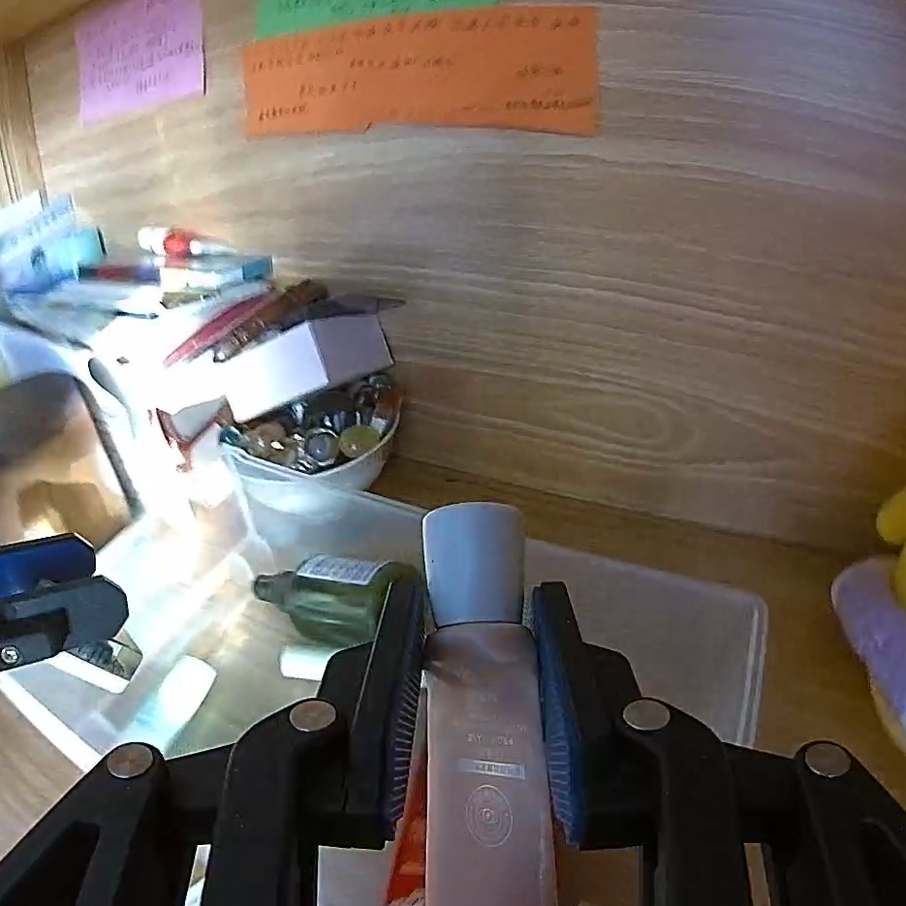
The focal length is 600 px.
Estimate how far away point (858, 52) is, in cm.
17.1
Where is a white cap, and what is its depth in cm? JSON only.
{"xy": [473, 545], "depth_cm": 11.6}
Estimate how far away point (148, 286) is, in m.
0.305
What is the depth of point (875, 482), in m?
0.277
